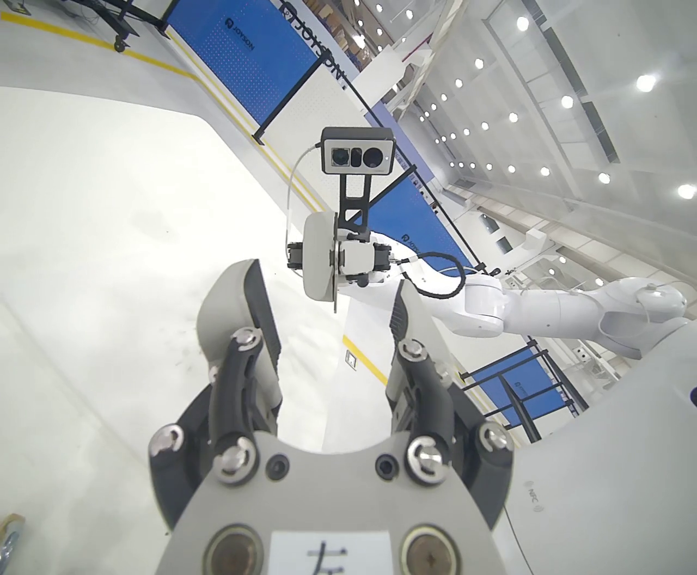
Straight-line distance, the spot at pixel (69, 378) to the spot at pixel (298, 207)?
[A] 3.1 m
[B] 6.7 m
[A] 3.1 m
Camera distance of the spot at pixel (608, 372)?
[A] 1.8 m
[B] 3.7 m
[B] 3.7 m
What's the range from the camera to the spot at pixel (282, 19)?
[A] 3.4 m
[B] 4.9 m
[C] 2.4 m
[C] 2.4 m
